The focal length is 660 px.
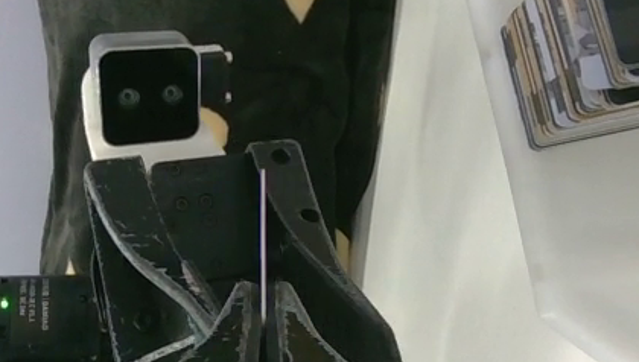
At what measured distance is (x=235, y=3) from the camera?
48.1 centimetres

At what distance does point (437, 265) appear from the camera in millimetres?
462

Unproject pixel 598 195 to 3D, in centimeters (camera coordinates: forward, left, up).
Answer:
(25.2, -10.3, -0.6)

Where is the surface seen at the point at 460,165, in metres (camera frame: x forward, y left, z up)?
(0.434, -0.090, 0.010)

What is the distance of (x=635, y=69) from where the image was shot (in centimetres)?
20.6

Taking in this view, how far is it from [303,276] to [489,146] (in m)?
0.23

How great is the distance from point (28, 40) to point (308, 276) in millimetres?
562

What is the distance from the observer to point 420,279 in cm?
48.4

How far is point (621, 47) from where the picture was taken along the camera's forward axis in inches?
8.14

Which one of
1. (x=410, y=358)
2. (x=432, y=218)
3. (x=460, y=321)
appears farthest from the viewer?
(x=410, y=358)

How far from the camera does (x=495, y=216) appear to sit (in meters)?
0.40

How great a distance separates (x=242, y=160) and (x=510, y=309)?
0.666 ft

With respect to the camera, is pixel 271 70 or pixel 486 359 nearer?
pixel 486 359

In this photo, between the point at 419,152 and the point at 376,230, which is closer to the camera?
the point at 419,152

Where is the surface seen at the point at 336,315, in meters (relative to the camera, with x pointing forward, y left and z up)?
(0.194, -0.005, -0.040)

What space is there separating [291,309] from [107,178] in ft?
0.44

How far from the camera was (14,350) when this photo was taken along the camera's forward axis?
0.928 ft

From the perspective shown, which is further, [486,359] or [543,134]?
[486,359]

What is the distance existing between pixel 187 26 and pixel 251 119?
0.09m

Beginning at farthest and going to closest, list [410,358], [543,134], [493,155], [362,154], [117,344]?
[362,154], [410,358], [493,155], [543,134], [117,344]

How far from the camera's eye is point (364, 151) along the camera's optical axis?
0.55 m

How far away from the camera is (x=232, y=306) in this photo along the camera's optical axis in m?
0.12

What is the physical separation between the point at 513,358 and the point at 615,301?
15.6 centimetres
